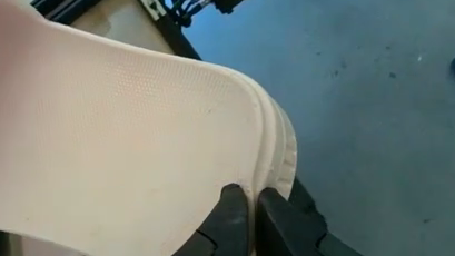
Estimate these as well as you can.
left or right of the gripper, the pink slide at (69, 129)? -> left
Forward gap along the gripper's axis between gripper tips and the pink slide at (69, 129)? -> ~6.4 centimeters
